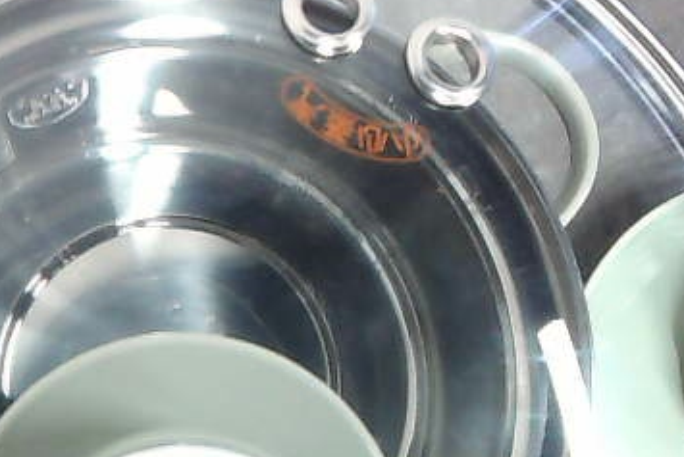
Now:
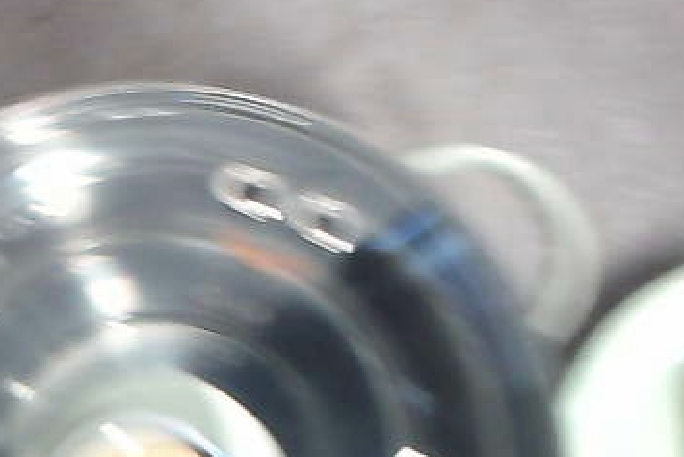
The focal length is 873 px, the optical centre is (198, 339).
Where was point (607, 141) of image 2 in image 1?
hidden
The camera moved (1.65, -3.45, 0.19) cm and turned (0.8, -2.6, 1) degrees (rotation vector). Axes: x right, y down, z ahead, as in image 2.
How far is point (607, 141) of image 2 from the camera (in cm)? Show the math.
Match in image 1: hidden, so can't triangulate
Depth by eye: about 41.5 cm
